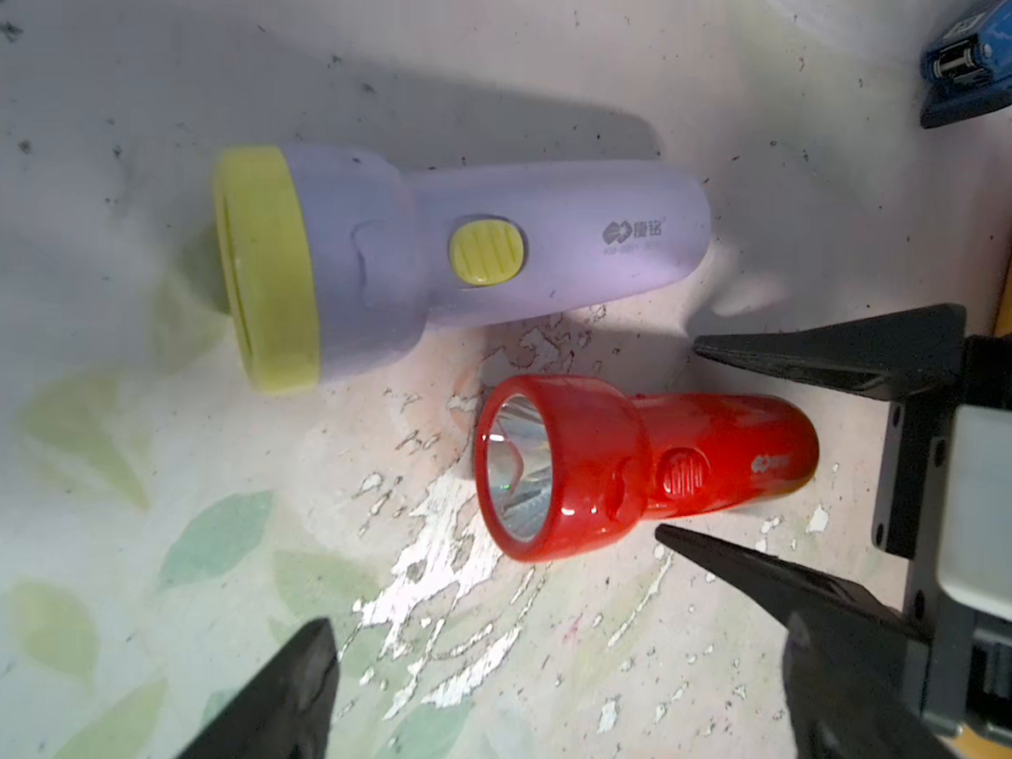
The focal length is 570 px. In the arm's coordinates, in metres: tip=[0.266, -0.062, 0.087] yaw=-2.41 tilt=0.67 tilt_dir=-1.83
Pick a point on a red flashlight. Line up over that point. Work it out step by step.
Red flashlight: pixel (592, 460)
Spot straight below the gripper: (405, 464)
Offset right in the image: about 0.033 m
Offset up in the image: about 0.008 m
Image right, in the arm's axes = (cos(yaw), sin(yaw)) = (cos(-2.41), sin(-2.41)) = (-0.744, -0.668)
Image up, in the arm's axes = (-sin(yaw), cos(yaw)) = (0.668, -0.744)
Move = offset right * image right + offset up * image up = 0.033 * (-0.744, -0.668) + 0.008 * (0.668, -0.744) = (-0.019, -0.028) m
Target = tip + move = (0.266, -0.062) + (-0.019, -0.028) = (0.247, -0.090) m
Distance to move = sqrt((-0.019)^2 + (-0.028)^2) = 0.034 m
Lined up before the move (within 0.02 m)? 0.034 >= 0.02, so no
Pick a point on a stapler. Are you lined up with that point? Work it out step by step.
Stapler: pixel (989, 63)
Spot straight below the gripper: (405, 464)
Offset right in the image: about 0.261 m
Offset up in the image: about 0.129 m
Image right, in the arm's axes = (cos(yaw), sin(yaw)) = (cos(-2.41), sin(-2.41)) = (-0.744, -0.668)
Image up, in the arm's axes = (-sin(yaw), cos(yaw)) = (0.668, -0.744)
Move = offset right * image right + offset up * image up = 0.261 * (-0.744, -0.668) + 0.129 * (0.668, -0.744) = (-0.108, -0.270) m
Target = tip + move = (0.266, -0.062) + (-0.108, -0.270) = (0.158, -0.332) m
Distance to move = sqrt((-0.108)^2 + (-0.270)^2) = 0.291 m
Lined up (within 0.02 m)? 0.291 >= 0.02, so no
